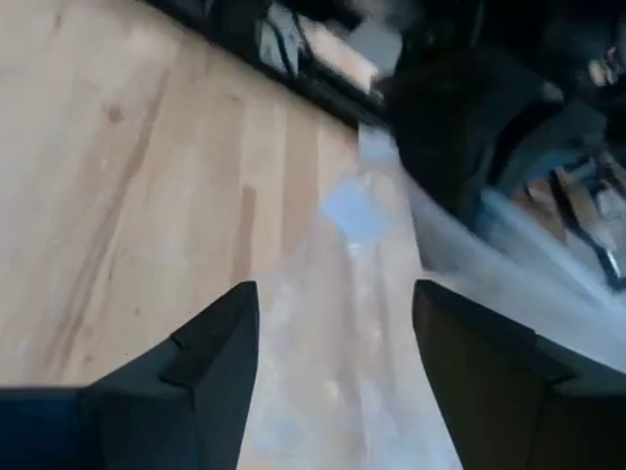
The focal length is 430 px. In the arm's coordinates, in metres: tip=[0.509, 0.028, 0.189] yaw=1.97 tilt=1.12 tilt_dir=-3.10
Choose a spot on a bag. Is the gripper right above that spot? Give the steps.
Bag: at (380, 287)
Spot straight below the gripper: (109, 435)
Offset right in the picture ≈ 0.231 m
Offset up in the picture ≈ 0.170 m
Picture right, in the arm's axes = (cos(yaw), sin(yaw)) = (cos(1.97), sin(1.97)) = (-0.389, 0.921)
Picture up, in the arm's axes = (-sin(yaw), cos(yaw)) = (-0.921, -0.389)
Move = offset right * picture right + offset up * picture up = 0.231 * (-0.389, 0.921) + 0.170 * (-0.921, -0.389) = (-0.246, 0.147) m
Target = tip + move = (0.509, 0.028) + (-0.246, 0.147) = (0.263, 0.175) m
Distance to move = sqrt((-0.246)^2 + 0.147^2) = 0.287 m
Lined up (within 0.02 m)? 0.287 >= 0.02, so no
